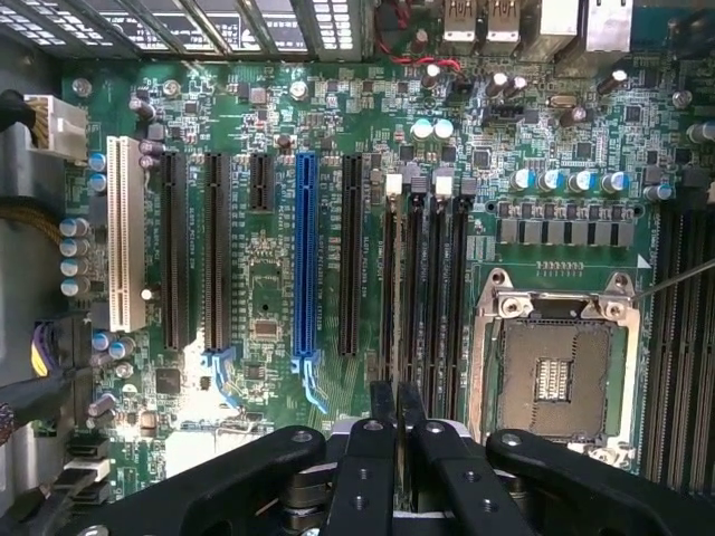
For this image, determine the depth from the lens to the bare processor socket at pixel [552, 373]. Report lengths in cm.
20.3 cm
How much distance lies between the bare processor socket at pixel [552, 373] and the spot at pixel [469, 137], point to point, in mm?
115 mm
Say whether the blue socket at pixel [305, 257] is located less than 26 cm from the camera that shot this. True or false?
true
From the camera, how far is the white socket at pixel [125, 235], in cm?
18.9 cm
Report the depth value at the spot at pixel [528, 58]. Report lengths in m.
0.188 m
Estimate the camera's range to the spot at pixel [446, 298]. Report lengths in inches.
7.9 in
